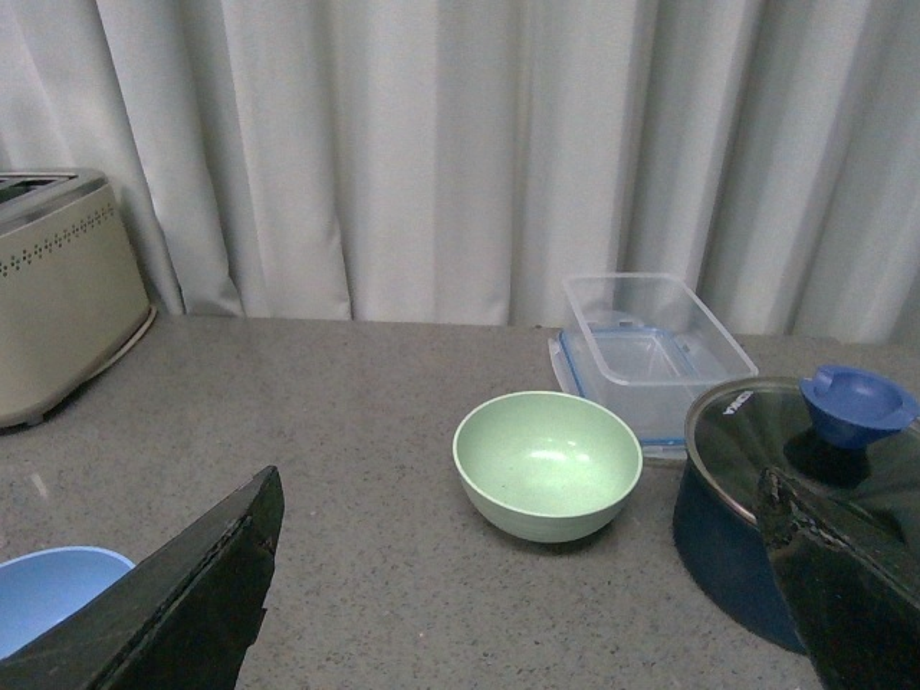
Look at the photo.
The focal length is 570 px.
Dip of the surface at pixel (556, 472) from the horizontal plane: 23 degrees
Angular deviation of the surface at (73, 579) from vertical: 20 degrees
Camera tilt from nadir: 61 degrees
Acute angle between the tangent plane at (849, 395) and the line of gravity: 69 degrees
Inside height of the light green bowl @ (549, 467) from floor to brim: 0.053 m
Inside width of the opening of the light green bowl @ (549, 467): 0.127 m
